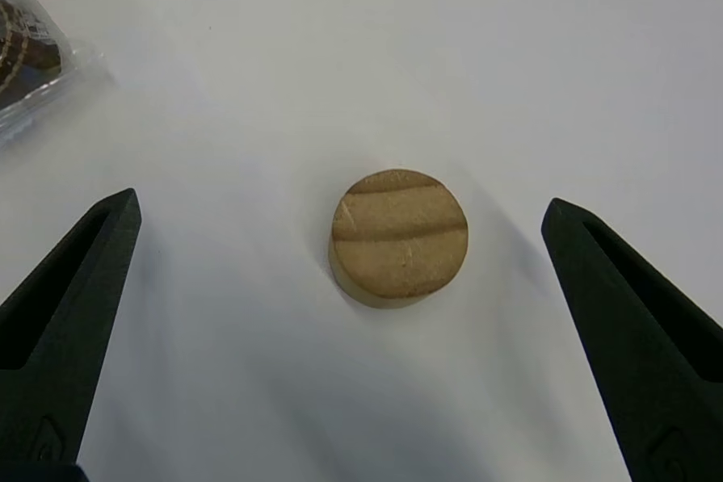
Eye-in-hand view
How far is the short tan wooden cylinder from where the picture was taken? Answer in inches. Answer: Around 4.9 in.
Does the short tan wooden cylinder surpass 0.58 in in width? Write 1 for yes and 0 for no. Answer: 1
